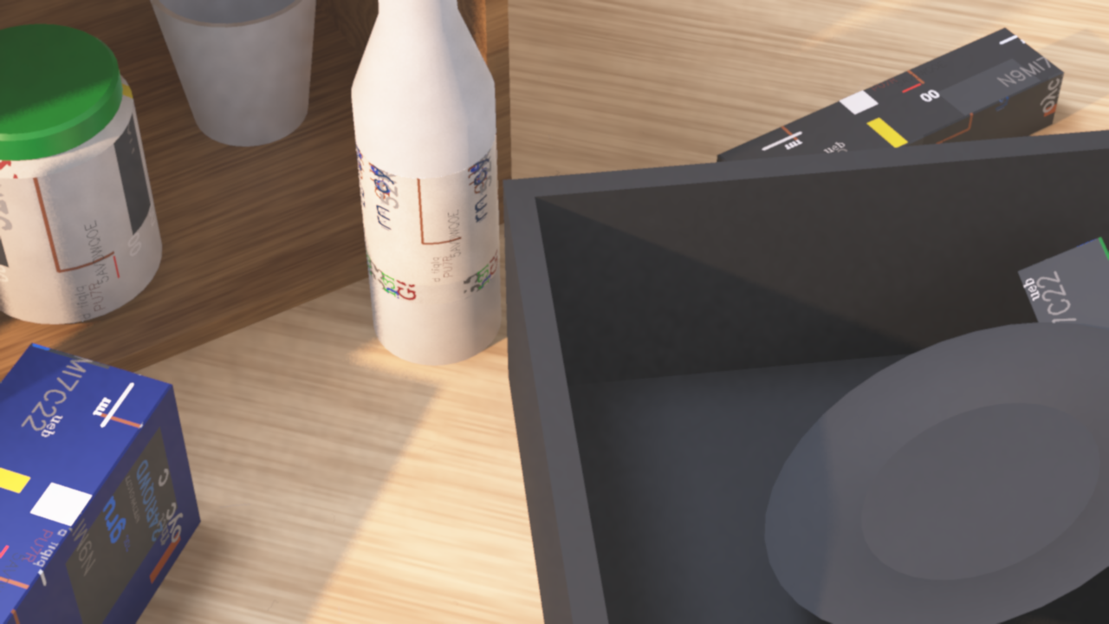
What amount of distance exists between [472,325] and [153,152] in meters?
0.210

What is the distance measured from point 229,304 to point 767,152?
0.877 feet

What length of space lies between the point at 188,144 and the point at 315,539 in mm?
256

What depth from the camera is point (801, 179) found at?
0.819 metres

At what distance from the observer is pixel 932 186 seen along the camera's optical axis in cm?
83.2

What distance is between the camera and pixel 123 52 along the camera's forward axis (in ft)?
3.437

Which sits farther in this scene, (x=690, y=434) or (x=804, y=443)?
(x=690, y=434)

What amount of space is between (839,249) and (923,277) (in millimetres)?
46

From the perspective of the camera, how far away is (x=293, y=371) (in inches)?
35.54

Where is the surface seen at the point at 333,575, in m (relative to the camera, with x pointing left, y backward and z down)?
(0.092, -0.822, 0.110)

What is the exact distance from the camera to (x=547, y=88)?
104.5 cm

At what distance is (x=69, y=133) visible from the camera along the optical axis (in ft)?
2.733

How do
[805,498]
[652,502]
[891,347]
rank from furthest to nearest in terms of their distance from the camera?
[891,347], [652,502], [805,498]

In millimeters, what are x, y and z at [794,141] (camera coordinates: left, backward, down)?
(-117, -960, -83)

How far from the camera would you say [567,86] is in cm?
104.6

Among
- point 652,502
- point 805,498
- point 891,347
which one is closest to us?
point 805,498

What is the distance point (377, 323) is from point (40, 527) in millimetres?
224

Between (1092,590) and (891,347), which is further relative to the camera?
(891,347)

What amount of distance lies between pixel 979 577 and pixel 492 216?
272mm

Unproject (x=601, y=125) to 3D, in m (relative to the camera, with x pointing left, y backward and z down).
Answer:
(-0.025, -1.024, -0.097)

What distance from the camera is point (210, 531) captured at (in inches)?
33.00

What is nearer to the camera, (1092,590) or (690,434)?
(1092,590)

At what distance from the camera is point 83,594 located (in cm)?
75.2
